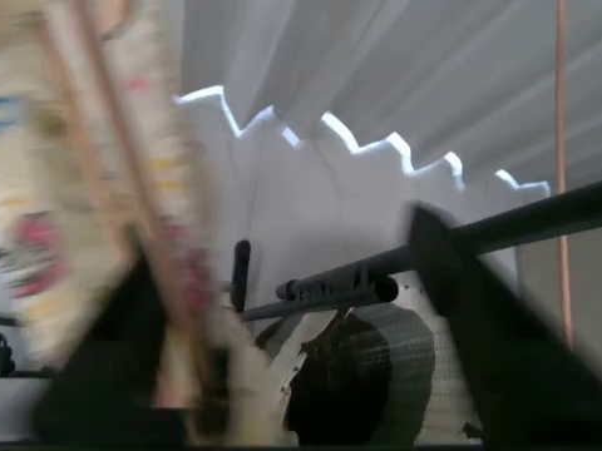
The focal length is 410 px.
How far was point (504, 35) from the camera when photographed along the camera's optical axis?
2.702 ft

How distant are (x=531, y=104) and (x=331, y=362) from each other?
793mm

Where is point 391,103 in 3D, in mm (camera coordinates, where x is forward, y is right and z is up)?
(1076, 231, 319)

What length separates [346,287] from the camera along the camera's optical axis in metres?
0.417

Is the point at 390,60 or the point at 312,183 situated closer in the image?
the point at 390,60

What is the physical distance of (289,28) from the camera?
82.8cm

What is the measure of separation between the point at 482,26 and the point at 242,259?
730 millimetres

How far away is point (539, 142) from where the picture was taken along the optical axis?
3.787ft

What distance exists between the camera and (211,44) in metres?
0.925

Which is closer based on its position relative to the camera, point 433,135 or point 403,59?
point 403,59

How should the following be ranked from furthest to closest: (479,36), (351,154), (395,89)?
(351,154), (395,89), (479,36)

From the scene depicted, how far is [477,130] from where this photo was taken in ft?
3.684

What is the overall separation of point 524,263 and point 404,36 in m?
0.901

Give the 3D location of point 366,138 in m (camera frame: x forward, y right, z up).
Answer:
(1.249, 0.193, 0.265)

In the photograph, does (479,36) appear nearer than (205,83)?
Yes

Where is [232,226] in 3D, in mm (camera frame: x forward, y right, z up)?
(1087, -190, -1)

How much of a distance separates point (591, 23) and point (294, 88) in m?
0.611

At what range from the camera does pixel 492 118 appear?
107.0cm

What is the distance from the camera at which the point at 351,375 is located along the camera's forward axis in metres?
1.050

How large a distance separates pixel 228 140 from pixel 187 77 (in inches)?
7.91

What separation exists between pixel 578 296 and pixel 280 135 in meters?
0.986

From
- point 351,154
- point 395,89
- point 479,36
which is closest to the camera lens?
point 479,36

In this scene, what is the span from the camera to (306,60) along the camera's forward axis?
0.939 meters
